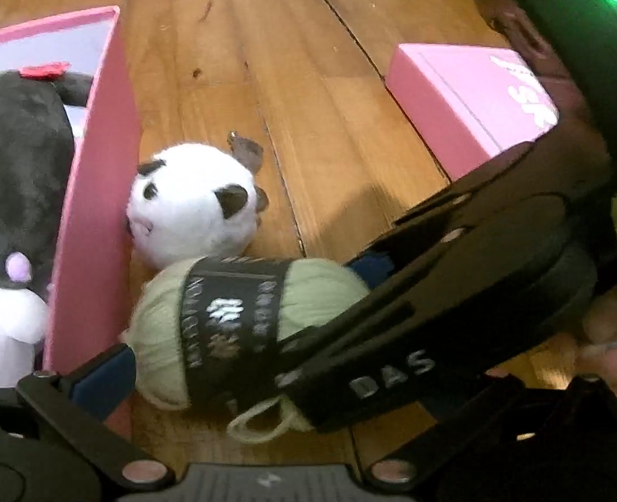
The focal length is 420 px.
point [132, 10] z distance from camera: 45 cm
depth of point [205, 423]: 21 cm
point [346, 328] z distance from camera: 12 cm
estimated 3D distance, point [179, 60] to point [184, 289]: 31 cm
front-most of point [380, 86], point [184, 289]: point [184, 289]
depth of point [179, 60]: 39 cm
point [384, 74] depth value: 42 cm
